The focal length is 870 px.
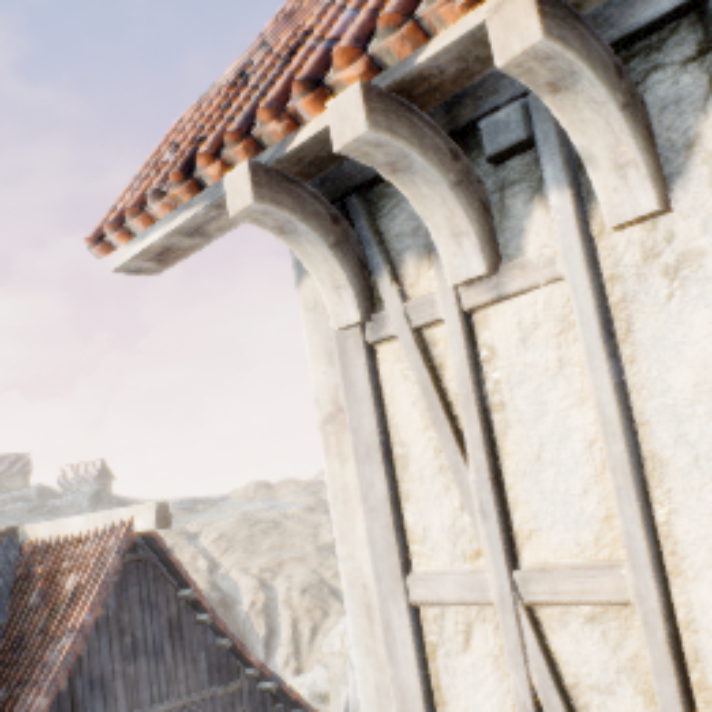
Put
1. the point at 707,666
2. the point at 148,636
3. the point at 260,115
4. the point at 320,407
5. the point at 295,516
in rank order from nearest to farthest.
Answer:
the point at 707,666
the point at 260,115
the point at 320,407
the point at 148,636
the point at 295,516

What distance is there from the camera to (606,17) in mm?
2436

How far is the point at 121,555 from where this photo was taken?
10.0 metres

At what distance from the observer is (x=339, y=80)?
2.57 metres

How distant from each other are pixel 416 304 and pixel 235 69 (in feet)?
5.39

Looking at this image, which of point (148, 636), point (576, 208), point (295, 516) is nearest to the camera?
point (576, 208)

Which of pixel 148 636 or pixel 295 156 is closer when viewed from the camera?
pixel 295 156

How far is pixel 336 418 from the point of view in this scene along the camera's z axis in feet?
10.9

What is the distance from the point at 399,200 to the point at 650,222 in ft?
2.97

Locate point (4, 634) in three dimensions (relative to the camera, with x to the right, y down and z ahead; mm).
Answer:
(-4610, 3621, 10805)

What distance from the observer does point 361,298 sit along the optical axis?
10.1ft

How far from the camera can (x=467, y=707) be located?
9.33 feet

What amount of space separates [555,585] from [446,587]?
0.41 metres

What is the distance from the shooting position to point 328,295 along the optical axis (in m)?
3.15

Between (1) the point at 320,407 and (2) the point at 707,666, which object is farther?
(1) the point at 320,407

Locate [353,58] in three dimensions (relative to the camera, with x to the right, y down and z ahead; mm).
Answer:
(-25, -845, 2500)

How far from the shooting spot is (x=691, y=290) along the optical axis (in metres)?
2.33

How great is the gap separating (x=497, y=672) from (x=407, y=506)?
0.58 metres

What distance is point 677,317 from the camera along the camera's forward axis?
236 centimetres

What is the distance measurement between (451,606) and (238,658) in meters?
9.13

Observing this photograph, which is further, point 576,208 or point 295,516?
point 295,516

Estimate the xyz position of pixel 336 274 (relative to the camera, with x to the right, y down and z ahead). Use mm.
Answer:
(-88, -289, 3090)

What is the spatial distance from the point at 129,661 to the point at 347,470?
803 cm
